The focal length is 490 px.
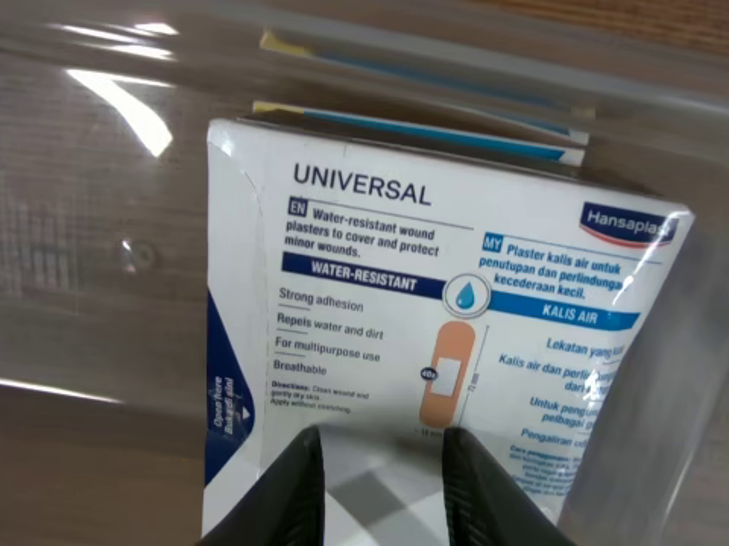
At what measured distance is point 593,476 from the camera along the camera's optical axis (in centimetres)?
18.0

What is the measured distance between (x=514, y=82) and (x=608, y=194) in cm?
7.9

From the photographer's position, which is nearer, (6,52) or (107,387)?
(6,52)

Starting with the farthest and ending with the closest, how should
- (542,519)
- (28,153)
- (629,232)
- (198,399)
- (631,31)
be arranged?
(198,399)
(28,153)
(631,31)
(629,232)
(542,519)

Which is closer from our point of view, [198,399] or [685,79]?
[685,79]

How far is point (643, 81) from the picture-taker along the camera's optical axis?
0.14 meters

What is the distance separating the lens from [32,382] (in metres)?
0.19

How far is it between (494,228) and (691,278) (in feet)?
0.38

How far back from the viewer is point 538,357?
0.285 feet

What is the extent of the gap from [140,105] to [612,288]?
0.14m

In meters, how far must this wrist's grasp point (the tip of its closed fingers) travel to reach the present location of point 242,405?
0.03

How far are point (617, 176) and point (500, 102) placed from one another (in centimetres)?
4.4

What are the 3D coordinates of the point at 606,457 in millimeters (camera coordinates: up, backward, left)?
(-69, -178, -91)

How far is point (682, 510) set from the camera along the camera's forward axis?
182 mm

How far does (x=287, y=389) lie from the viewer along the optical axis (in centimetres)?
9.5

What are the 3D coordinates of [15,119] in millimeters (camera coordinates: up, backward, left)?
(48, -160, 108)

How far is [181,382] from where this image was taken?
0.597ft

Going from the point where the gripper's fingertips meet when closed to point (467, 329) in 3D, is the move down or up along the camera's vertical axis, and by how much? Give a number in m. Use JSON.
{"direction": "up", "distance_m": 0.024}

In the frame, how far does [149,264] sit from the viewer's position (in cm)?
17.0

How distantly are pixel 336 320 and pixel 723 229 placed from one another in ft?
0.45

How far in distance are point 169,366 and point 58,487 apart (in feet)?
0.24

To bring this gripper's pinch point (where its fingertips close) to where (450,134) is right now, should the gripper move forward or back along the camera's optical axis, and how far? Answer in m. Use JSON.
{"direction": "forward", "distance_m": 0.053}

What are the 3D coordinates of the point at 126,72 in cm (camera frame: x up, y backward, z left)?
(6.1, -15.3, 7.2)

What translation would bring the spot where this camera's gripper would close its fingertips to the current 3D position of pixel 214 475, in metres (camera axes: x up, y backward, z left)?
(-0.008, -0.010, 0.037)

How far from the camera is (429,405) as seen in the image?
0.09 meters

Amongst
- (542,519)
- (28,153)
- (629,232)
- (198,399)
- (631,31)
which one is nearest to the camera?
(542,519)

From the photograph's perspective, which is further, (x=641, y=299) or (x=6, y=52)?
(x=6, y=52)
